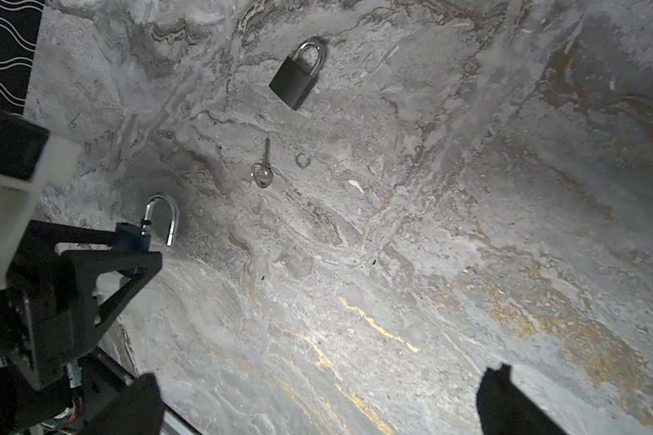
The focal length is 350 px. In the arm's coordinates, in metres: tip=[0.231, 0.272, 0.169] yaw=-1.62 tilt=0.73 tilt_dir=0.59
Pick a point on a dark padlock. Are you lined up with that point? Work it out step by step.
Dark padlock: pixel (296, 75)
Where the gripper would land if lowered straight down: (430, 295)
Offset right in the image ≈ -0.094 m
Offset up in the image ≈ 0.156 m
Image right, in the arm's axes = (cos(yaw), sin(yaw)) = (cos(-1.62), sin(-1.62)) = (-0.049, -0.999)
Image up, in the arm's axes = (-sin(yaw), cos(yaw)) = (0.999, -0.049)
Move = offset right × image right + offset up × image up = -0.094 × (-0.049, -0.999) + 0.156 × (0.999, -0.049) = (0.160, 0.086) m
Goal = tip + move = (0.231, 0.272) + (0.160, 0.086) = (0.391, 0.358) m
Length of the move = √(0.160² + 0.086²) = 0.182 m
Lined up (within 0.02 m)? 0.182 ≥ 0.02, so no
